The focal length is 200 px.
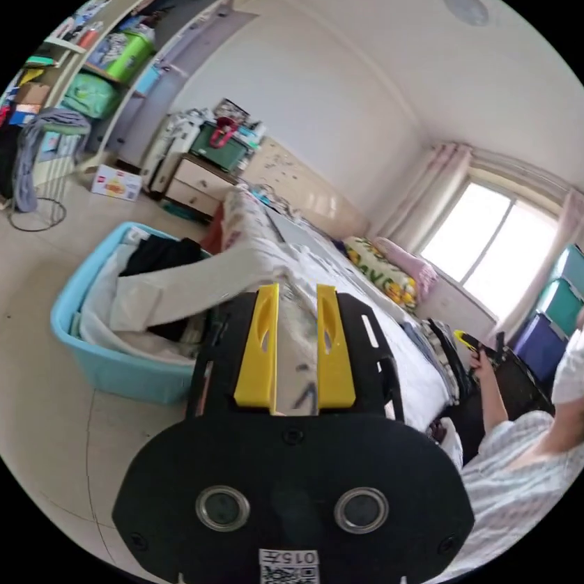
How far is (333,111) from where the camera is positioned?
2655mm

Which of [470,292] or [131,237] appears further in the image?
[470,292]

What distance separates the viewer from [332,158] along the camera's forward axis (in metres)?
3.240

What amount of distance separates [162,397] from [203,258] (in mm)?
750

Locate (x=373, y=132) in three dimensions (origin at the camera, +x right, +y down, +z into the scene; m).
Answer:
(1.702, -3.316, 3.018)

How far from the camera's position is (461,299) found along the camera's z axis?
96.49 inches

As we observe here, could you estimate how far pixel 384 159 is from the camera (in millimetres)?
3431

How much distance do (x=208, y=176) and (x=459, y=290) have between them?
4143 mm

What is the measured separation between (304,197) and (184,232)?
2.335 meters

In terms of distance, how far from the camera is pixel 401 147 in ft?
10.837

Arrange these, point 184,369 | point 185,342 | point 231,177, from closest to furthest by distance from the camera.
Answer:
point 184,369
point 185,342
point 231,177

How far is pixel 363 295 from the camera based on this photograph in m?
1.174

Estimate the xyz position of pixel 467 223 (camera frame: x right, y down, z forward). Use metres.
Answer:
(3.460, -1.306, 2.760)

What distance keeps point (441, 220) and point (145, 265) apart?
4.693 meters

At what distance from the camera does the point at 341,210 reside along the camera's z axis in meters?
3.893

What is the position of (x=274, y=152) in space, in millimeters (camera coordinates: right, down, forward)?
(-322, -2386, 2853)

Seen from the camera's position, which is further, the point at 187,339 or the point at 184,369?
the point at 187,339

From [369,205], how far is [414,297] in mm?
2486

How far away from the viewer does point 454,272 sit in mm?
2859

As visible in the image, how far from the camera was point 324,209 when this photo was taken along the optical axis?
3.750 metres

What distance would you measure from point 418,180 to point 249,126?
3664 millimetres

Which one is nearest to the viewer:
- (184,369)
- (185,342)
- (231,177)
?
(184,369)

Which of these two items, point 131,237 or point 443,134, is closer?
point 131,237
